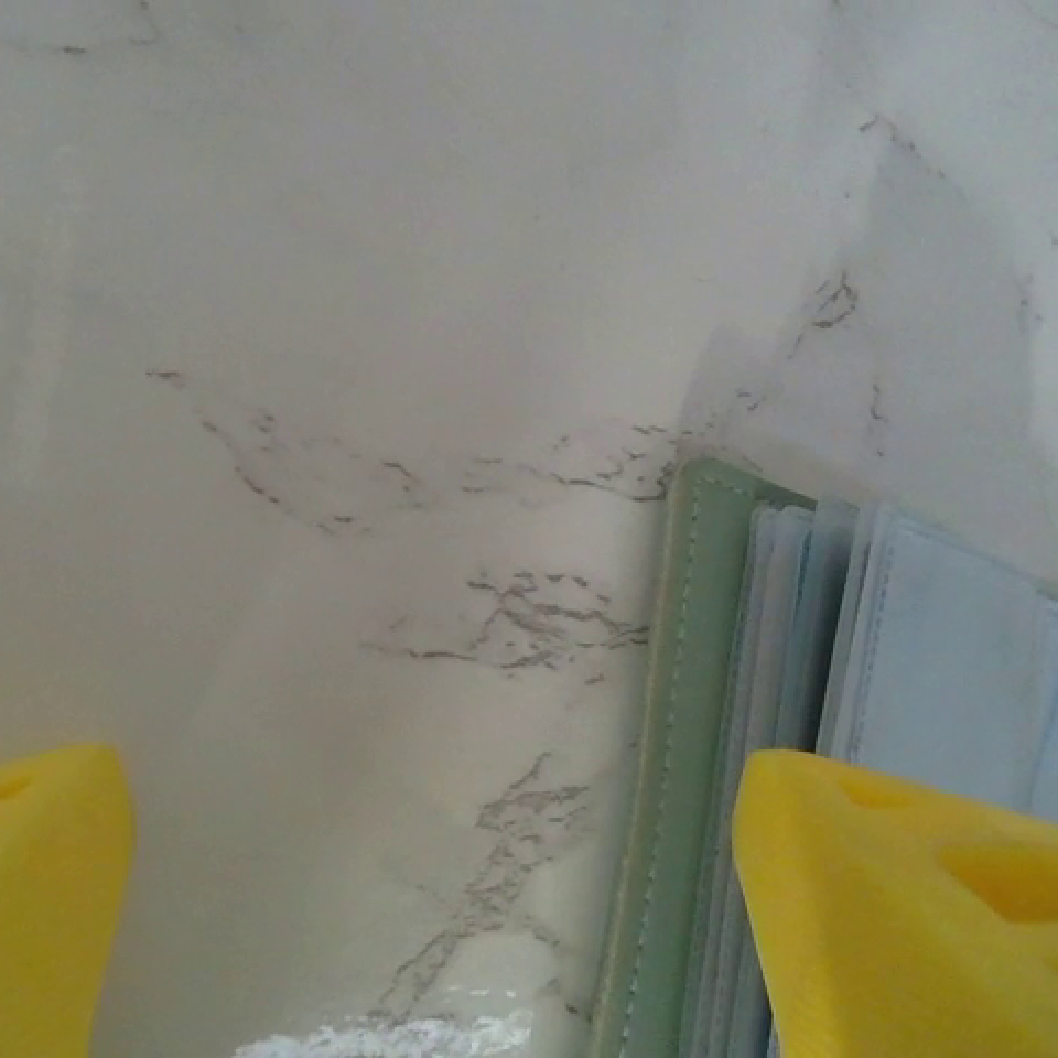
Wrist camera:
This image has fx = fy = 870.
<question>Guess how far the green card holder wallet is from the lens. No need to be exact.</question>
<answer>5 inches</answer>
